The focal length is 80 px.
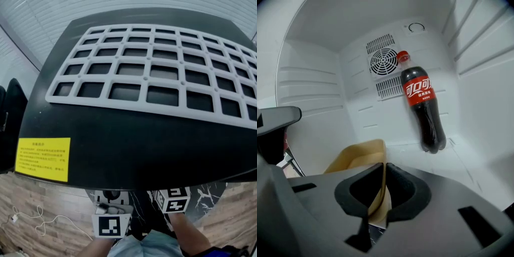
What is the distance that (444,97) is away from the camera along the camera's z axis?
0.623 ft

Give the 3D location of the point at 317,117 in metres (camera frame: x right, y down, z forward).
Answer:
(-0.218, -0.033, 0.191)

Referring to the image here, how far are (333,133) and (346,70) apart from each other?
26.3 centimetres

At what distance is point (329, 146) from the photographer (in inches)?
8.83

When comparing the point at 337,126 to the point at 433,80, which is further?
the point at 337,126

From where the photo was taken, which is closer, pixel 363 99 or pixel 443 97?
pixel 443 97

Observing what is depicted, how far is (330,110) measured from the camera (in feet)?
0.784

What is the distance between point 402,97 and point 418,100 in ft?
0.250

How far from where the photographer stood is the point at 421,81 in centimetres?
15.2

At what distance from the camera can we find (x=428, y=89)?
15.5 cm

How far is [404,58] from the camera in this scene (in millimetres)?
158

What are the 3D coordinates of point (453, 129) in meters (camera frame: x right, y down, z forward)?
(0.228, 0.005, 0.208)

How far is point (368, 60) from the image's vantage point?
0.211m

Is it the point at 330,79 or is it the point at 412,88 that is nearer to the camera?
the point at 412,88

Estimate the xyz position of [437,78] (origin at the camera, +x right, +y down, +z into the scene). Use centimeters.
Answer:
(15.7, -15.1, 17.6)

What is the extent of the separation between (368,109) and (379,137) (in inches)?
4.66

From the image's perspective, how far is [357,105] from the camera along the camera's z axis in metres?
0.288

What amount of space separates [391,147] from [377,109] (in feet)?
0.513

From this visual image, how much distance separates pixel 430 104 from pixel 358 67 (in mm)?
285

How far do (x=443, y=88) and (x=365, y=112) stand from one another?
28.3cm

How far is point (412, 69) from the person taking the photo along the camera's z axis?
0.152 m
